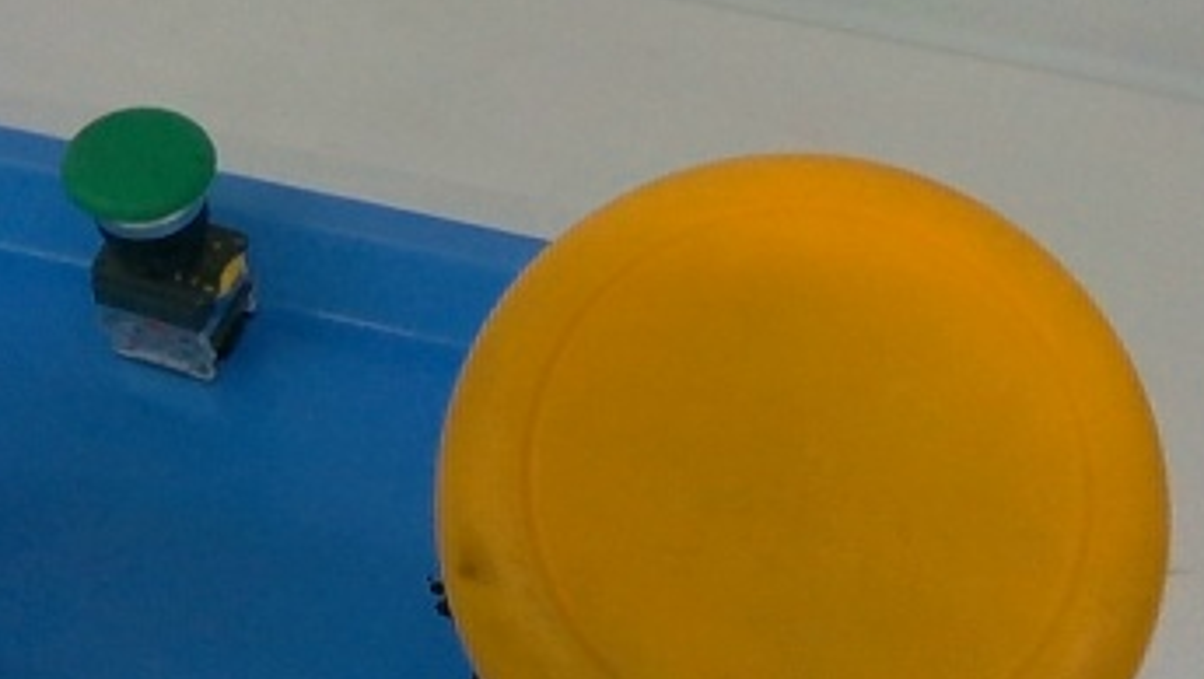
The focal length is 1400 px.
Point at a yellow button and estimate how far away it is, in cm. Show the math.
Pixel: (806, 484)
Edges: (439, 514), (1167, 514)
Size in pixels = 1167 − 439 = 728 px
True size ≈ 3.7 cm
Distance = focal length × true size / size in pixels = 1400 × 3.7 / 728 = 7.1 cm
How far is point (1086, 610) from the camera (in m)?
0.067
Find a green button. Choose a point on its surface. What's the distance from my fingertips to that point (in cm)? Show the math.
Where the fingertips would meet: at (732, 659), depth ≈ 10.1 cm
Green button: at (138, 166), depth ≈ 34.6 cm
Ahead = object depth − fingertip depth = 34.6 − 10.1 = 24.5 cm
Right of the fingertips ≈ -12.5 cm
Down from the fingertips ≈ -6.7 cm
Total distance = √(ahead² + right² + down²) = √(24.5² + (-12.5)² + (-6.7)²) = 28.3 cm
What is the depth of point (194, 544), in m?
0.367
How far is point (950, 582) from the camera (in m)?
0.067
